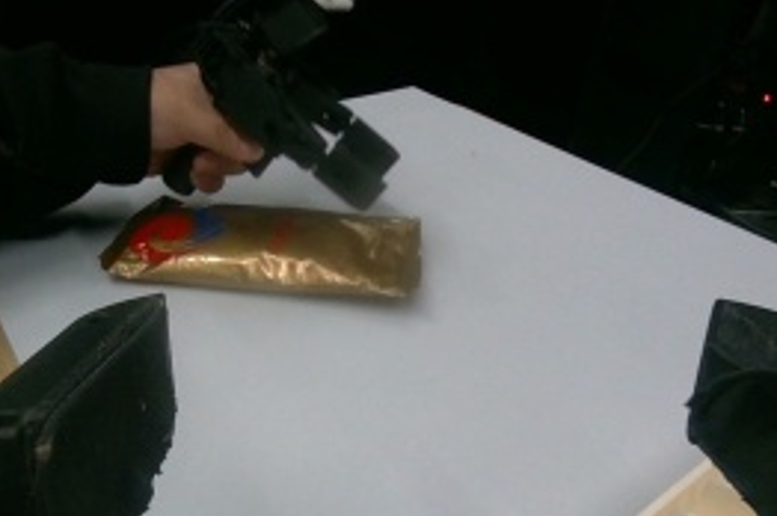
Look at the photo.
Along whichever side is longest, how long is the packet at column 274, row 250, in centimeters? Answer in JSON.
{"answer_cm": 19.7}
What is the distance between the camera and the packet at column 274, row 250, in centimeters? Answer in JSON.
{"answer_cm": 39.8}
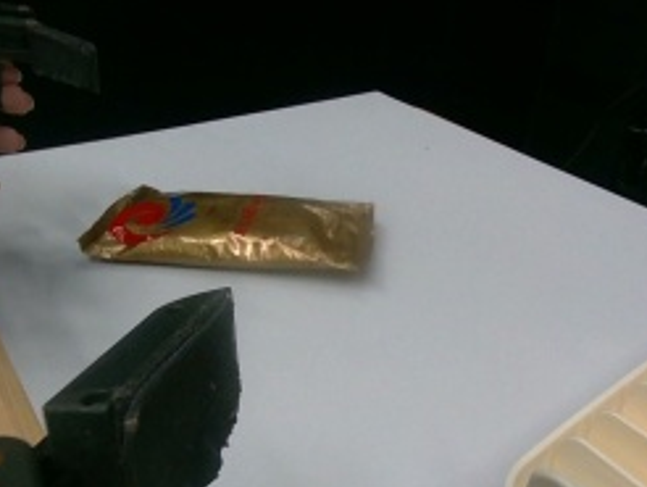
Along whichever side is longest, how long is the brown-gold packet at column 182, row 227, in centimeters? Answer in JSON.
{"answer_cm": 19.4}
What is the distance between the camera and the brown-gold packet at column 182, row 227, in centimeters? Answer in JSON.
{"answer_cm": 39.5}
